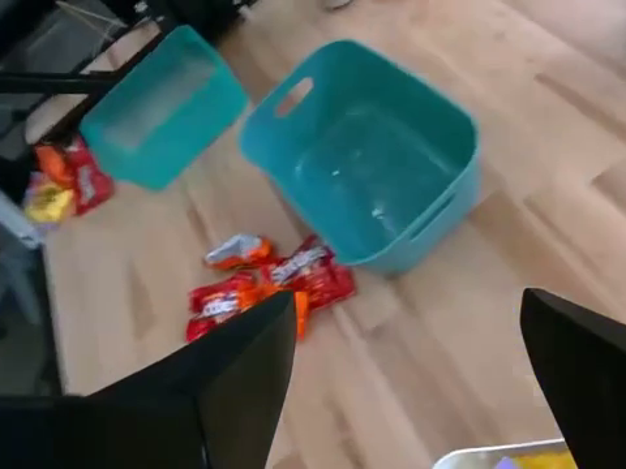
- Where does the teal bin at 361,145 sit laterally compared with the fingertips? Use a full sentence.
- The side offset from the fingertips to the teal bin at 361,145 works out to 24 mm left.
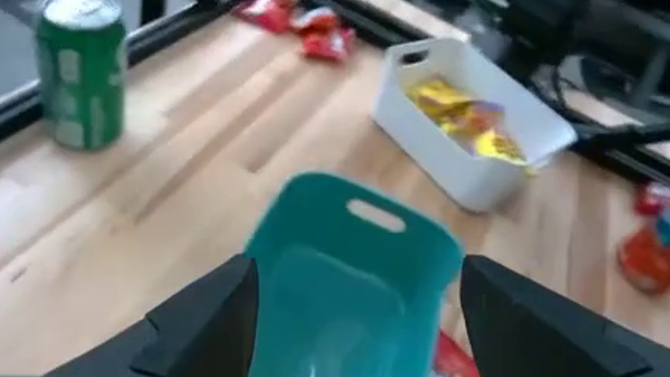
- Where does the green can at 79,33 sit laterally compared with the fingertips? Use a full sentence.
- The side offset from the fingertips to the green can at 79,33 works out to 182 mm left.
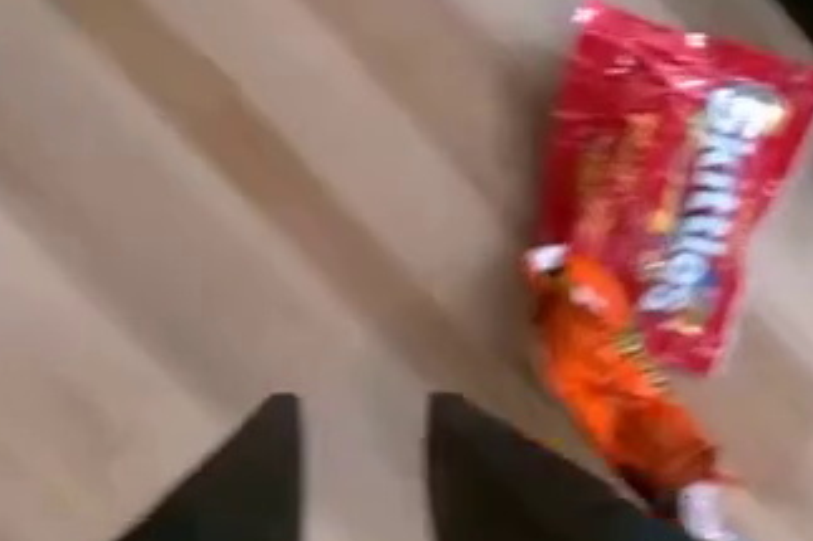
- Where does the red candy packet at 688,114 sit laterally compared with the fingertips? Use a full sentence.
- The side offset from the fingertips to the red candy packet at 688,114 works out to 88 mm right.
